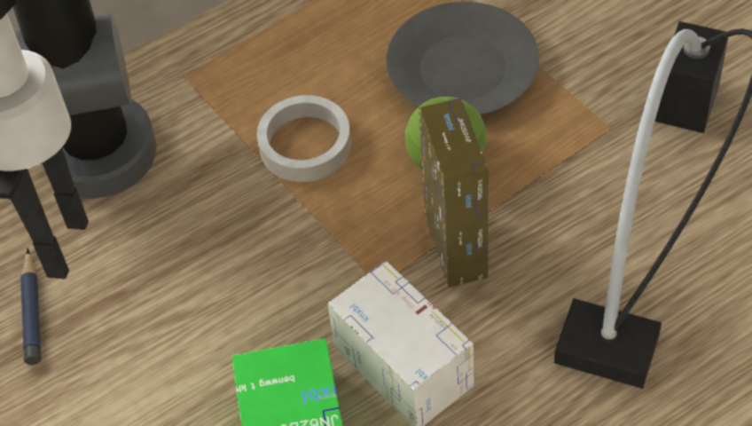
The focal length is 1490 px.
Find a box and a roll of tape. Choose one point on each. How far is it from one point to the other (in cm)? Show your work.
Box: at (402, 344), depth ≈ 131.2 cm
Roll of tape: at (297, 111), depth ≈ 156.1 cm
Offset across the image ≈ 24.7 cm
Depth offset = 156.1 − 131.2 = 24.9 cm
Distance = √(offset across the image² + depth offset²) = √(24.7² + 24.9²) = 35.1 cm
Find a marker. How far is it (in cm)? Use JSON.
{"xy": [30, 312], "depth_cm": 142.9}
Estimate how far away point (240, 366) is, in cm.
133.2
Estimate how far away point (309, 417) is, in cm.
129.7
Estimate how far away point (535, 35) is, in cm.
162.0
